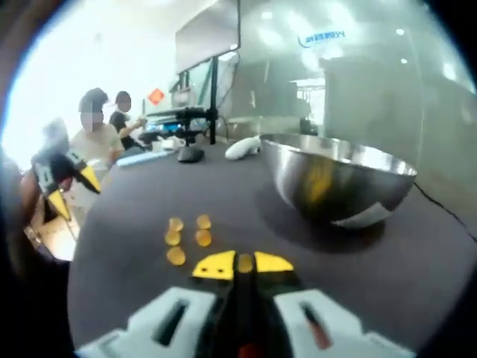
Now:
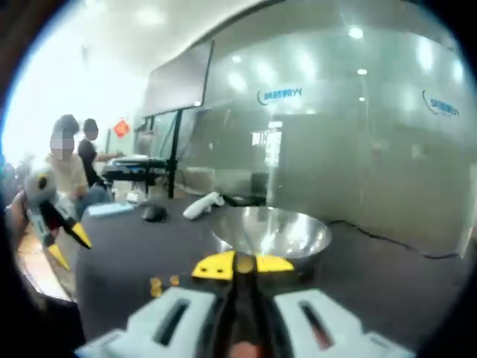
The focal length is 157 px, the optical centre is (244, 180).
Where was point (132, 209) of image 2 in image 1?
[166, 155]
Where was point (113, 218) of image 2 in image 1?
[143, 166]
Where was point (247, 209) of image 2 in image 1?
[307, 136]
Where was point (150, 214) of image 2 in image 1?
[185, 154]
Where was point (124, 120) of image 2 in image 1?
[158, 88]
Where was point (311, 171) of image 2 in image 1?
[365, 115]
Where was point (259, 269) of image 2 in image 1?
on the gripper
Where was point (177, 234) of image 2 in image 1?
[217, 173]
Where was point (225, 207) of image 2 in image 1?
hidden
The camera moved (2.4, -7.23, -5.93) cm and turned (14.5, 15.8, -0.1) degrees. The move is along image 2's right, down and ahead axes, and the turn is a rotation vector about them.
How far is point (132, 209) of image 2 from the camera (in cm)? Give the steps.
Match in image 1: (166, 155)
Lens distortion: too large to triangulate
Estimated depth ~ 43.0 cm
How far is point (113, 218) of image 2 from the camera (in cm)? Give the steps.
Match in image 1: (143, 166)
Lens distortion: too large to triangulate
Estimated depth ~ 33.1 cm
